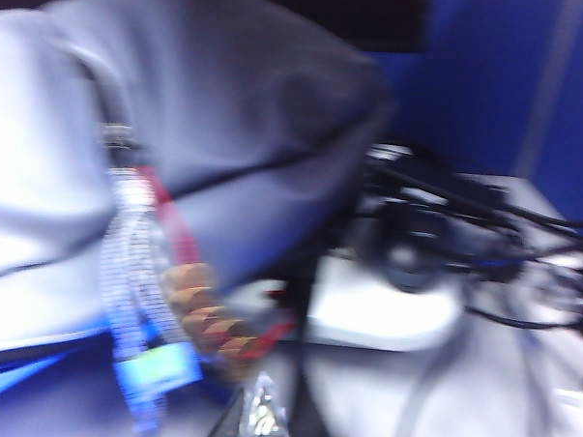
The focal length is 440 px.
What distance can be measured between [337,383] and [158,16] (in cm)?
29.1

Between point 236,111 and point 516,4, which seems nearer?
point 236,111

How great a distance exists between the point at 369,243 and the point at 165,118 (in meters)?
0.174

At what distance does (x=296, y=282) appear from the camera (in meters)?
0.307

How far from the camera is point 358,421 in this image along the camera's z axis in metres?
0.280

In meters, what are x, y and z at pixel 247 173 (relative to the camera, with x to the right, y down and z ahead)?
(-0.026, -0.027, 0.264)

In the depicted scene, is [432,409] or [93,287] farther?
[432,409]

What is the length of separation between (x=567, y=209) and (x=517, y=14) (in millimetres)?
259

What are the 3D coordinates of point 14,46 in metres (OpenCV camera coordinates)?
(-0.196, -0.122, 0.313)

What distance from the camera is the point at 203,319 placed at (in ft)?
0.751

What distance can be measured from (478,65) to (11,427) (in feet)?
2.117

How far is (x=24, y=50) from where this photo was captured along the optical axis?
0.306m

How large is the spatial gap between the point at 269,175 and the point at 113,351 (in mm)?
182

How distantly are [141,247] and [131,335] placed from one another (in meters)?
0.044

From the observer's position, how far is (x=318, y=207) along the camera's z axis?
274mm

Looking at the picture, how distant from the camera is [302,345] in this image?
0.335 metres

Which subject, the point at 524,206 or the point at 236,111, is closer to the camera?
the point at 236,111

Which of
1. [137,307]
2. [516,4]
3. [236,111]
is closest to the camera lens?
[137,307]

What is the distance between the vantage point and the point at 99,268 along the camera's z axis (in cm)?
23.8

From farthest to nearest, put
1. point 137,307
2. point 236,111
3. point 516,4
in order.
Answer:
point 516,4 → point 236,111 → point 137,307

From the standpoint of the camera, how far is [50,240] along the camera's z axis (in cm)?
24.7

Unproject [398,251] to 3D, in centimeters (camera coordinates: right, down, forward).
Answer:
(7.7, 2.4, 31.4)

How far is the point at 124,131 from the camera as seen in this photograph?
0.839ft
